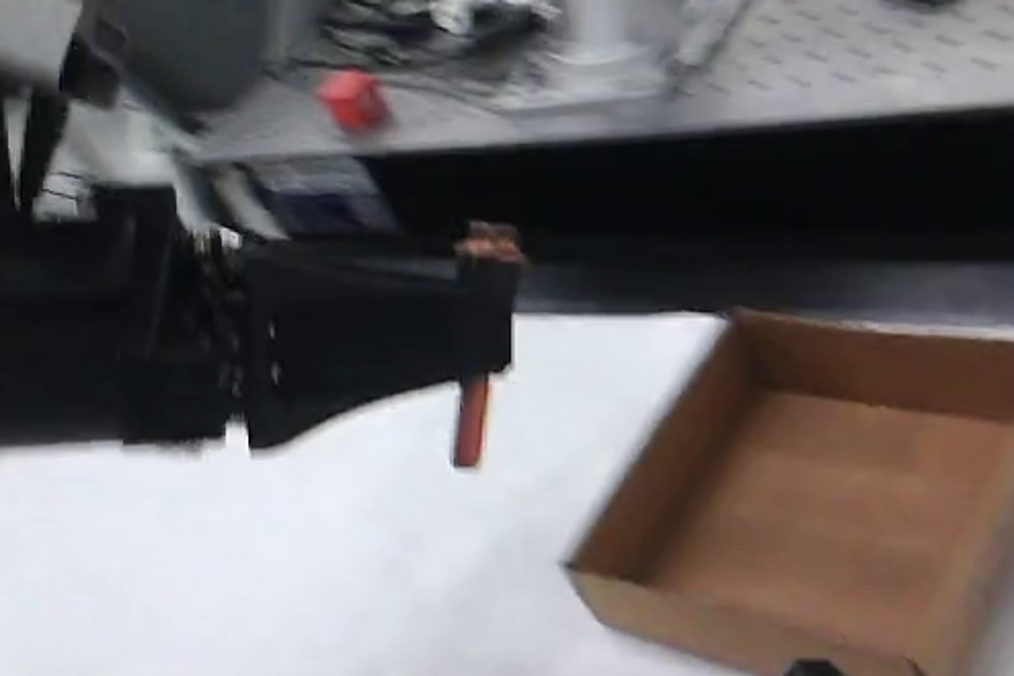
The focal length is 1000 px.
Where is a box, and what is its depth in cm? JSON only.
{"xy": [822, 502], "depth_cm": 44.0}
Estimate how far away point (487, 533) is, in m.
0.499
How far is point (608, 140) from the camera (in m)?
0.619
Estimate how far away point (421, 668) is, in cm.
45.6
